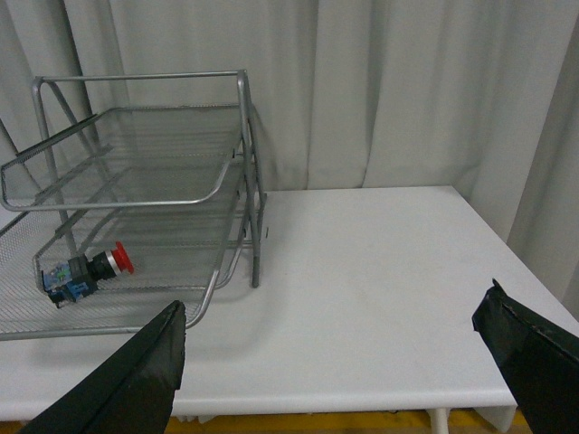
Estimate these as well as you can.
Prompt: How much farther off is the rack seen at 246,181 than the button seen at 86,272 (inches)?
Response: 5.3

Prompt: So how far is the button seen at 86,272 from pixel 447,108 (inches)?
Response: 24.3

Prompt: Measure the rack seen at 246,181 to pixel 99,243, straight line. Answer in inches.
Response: 11.3

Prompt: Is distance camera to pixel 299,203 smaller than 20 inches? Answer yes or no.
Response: No

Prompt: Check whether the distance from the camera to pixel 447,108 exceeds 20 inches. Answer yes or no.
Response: Yes

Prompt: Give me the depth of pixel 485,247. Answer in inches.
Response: 22.4

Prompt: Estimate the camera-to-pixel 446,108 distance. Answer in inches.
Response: 25.2

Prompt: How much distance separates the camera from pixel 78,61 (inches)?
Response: 24.0

